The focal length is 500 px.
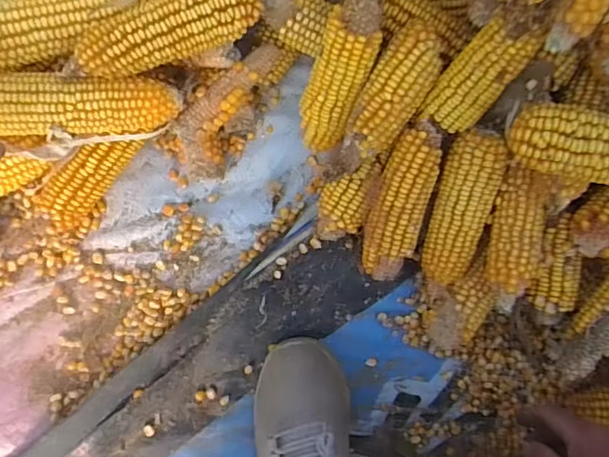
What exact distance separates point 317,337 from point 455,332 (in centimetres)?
14.1

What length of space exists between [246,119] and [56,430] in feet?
1.161

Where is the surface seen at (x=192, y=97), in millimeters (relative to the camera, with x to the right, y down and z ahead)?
(-100, -120, 464)

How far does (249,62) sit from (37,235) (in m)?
0.280

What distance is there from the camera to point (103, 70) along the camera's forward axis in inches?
16.52

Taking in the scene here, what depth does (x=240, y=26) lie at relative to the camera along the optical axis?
42.3 cm

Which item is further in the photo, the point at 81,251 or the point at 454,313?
the point at 81,251

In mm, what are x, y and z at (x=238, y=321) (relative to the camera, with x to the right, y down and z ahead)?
(-65, 95, 522)

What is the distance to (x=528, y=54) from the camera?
36.6cm

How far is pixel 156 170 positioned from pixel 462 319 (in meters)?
0.343

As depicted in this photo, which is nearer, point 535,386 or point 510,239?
point 510,239

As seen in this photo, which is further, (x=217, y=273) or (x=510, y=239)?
(x=217, y=273)

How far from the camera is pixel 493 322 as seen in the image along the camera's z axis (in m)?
0.516

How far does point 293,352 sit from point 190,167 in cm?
20.5

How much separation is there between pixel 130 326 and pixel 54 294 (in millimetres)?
84

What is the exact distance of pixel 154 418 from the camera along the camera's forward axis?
53.0 centimetres

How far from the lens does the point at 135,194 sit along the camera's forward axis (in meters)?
0.526

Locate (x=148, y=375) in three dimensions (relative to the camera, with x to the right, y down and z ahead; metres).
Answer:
(-0.152, 0.145, 0.517)

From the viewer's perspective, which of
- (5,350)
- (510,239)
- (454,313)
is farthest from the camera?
(5,350)

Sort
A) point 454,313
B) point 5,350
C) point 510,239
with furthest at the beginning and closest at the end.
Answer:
point 5,350, point 454,313, point 510,239

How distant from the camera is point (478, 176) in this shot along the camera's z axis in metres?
0.425

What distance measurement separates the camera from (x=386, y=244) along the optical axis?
463 mm

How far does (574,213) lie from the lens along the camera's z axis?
42.8cm
